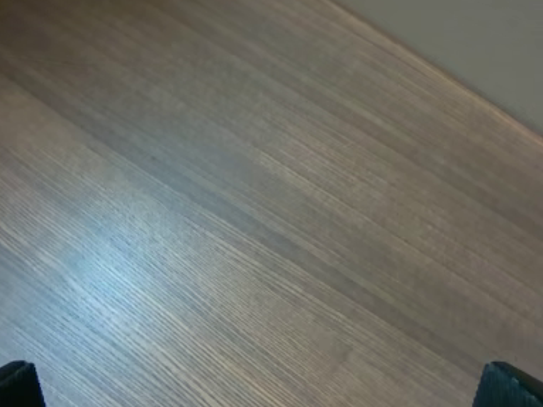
measured depth of the surface at <7, 105> (centimetres): 39
depth at the surface at <492, 315> (centimetres): 37
the surface at <37, 304> distance from lens (centimetres): 33
the surface at <51, 16> depth from viewpoint (centimetres): 43
the surface at <416, 114> distance from viewpoint (centimetres): 44
Euclidean the surface at <482, 328>–the surface at <498, 119> (centimetres): 21
extra camera distance the surface at <498, 119> compared to the surface at <482, 328> (centimetres): 9
